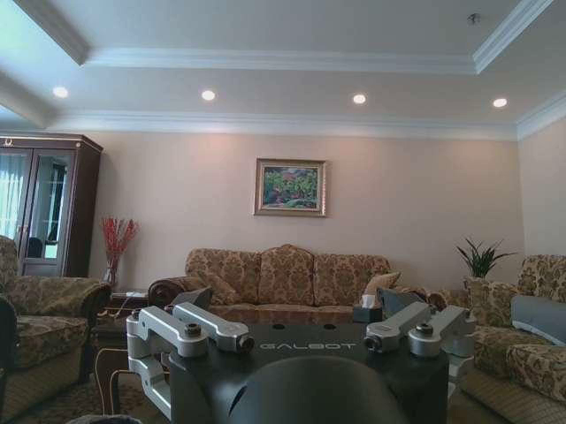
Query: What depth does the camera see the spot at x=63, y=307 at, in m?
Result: ~2.13 m.
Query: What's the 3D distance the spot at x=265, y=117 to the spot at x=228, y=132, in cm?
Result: ~45 cm.
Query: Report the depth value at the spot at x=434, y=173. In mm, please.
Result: ~3824 mm.
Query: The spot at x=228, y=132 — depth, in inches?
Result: ~154 in.
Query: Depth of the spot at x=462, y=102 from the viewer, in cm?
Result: ~348 cm.
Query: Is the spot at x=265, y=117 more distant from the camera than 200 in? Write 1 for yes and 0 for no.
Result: 0
